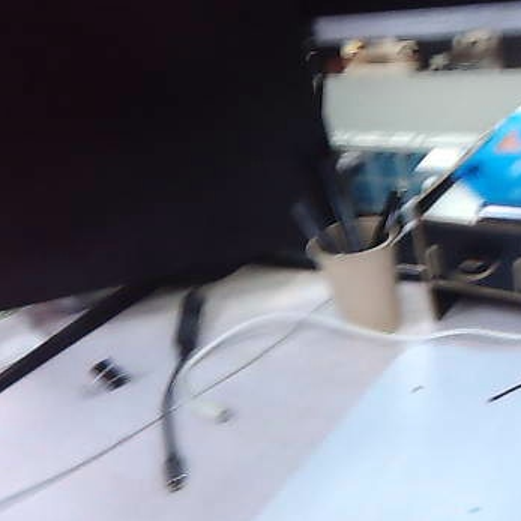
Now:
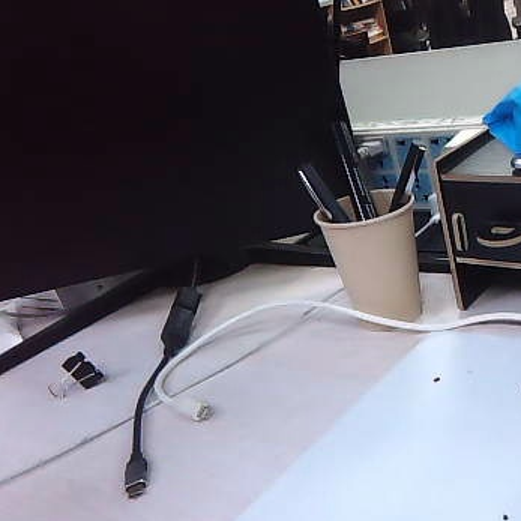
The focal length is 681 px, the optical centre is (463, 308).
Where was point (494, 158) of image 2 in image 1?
[465, 199]
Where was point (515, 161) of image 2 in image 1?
[484, 208]
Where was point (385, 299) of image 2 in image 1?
[371, 314]
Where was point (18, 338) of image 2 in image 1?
[40, 337]
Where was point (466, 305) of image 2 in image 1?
[439, 317]
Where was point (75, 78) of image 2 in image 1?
[93, 117]
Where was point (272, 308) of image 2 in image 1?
[269, 314]
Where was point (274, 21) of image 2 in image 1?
[271, 69]
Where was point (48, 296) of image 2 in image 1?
[61, 297]
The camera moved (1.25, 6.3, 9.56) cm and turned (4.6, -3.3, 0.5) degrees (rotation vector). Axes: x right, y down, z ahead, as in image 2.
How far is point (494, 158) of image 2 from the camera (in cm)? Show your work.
Same point in image 1: (465, 199)
Lens distortion: small
Without the rotation = (465, 199) rotated by (-4.6, 3.3, -0.5) degrees = (503, 254)
Shift in y = 254 - 158 = 96 px
Pixels from centre = 254 - 308 = -54 px
Depth = (focal length * move down - pixels from centre * move ahead) / shift = (681 * 6.3 - (-54) * 9.56) / 96 = (4290.3 - (-516.24)) / 96 = 4806.54 / 96 = 50.1 cm
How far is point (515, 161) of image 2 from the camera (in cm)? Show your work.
Same point in image 1: (484, 208)
Lens distortion: small
Without the rotation = (484, 208) rotated by (-4.6, 3.3, -0.5) degrees = (522, 263)
Shift in y = 263 - 161 = 102 px
Pixels from centre = 263 - 308 = -45 px
Depth = (focal length * move down - pixels from centre * move ahead) / shift = (681 * 6.3 - (-45) * 9.56) / 102 = (4290.3 - (-430.2)) / 102 = 4720.5 / 102 = 46.3 cm
